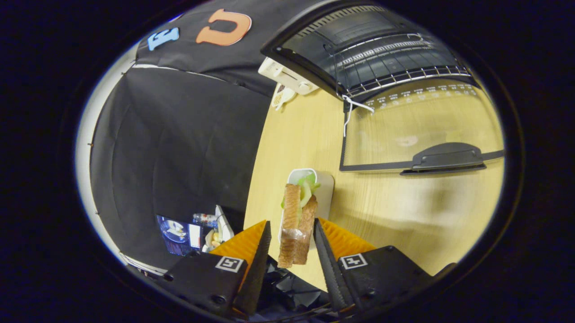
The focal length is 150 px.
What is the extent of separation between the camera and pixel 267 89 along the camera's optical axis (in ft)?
2.475

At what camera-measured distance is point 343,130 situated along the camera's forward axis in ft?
0.693

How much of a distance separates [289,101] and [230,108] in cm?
53.0

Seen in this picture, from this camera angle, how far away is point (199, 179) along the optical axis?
71.2cm

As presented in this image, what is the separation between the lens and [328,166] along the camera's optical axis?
233 millimetres

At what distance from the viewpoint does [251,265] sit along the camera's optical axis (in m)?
0.067

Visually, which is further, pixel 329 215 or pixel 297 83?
pixel 297 83

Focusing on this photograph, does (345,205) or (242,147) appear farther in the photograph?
(242,147)

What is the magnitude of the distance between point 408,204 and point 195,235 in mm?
882

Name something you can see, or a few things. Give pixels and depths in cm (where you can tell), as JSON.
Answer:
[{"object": "white string", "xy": [368, 107]}, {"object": "small white tray", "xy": [325, 191], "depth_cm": 20.1}, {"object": "dark handle", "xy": [449, 159]}, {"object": "wire rack", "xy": [395, 67]}, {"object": "bottle", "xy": [204, 219], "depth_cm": 67.6}, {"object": "wooden table", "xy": [404, 206], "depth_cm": 12.4}]

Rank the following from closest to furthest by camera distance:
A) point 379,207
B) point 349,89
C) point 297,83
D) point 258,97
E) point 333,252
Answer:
point 333,252 → point 379,207 → point 349,89 → point 297,83 → point 258,97

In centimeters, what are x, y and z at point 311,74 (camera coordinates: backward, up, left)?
(-14.8, 13.3, -2.6)

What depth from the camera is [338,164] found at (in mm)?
218

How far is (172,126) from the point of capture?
57.9 centimetres

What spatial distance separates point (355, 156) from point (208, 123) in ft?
2.605

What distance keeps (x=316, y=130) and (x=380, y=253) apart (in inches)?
10.12

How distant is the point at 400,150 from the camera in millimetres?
142

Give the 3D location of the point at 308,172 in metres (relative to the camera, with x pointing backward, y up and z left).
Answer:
(-0.219, -0.009, -0.026)
